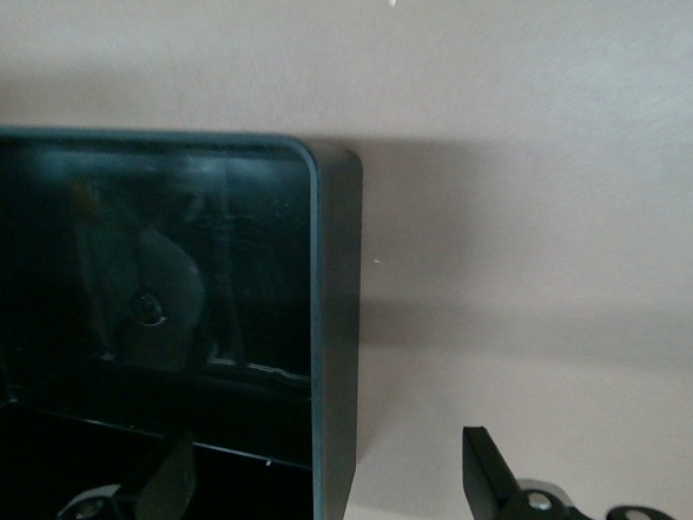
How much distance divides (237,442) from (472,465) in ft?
0.786

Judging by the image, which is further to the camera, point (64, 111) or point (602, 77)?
point (64, 111)

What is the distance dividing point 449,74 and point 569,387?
0.601 feet

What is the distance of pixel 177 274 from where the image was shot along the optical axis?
0.302 m

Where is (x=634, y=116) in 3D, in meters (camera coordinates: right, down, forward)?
(0.135, -0.067, 0.209)

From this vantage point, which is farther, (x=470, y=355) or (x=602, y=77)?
(x=470, y=355)

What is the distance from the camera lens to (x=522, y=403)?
264mm

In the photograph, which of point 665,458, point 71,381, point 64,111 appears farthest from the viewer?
point 71,381

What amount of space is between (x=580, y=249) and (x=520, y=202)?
4.0cm

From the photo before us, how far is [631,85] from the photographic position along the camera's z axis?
0.678 feet

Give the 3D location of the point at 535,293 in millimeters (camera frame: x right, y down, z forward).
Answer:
(103, 18, 244)

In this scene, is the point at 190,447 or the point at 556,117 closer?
the point at 190,447

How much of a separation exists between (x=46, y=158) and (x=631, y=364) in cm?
37.9

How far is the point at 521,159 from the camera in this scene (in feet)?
0.748

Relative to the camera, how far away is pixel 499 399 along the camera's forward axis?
0.267m

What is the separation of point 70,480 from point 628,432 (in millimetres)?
351

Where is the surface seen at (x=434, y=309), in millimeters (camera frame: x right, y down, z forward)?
(51, 29, 263)

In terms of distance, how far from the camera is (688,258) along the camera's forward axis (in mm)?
219

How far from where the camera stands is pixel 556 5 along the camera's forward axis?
0.677ft

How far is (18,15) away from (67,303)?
0.613 ft

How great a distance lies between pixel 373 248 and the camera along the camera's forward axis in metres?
0.262

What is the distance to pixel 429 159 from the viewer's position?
0.788ft

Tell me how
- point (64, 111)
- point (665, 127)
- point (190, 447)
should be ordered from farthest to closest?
point (64, 111) > point (665, 127) > point (190, 447)
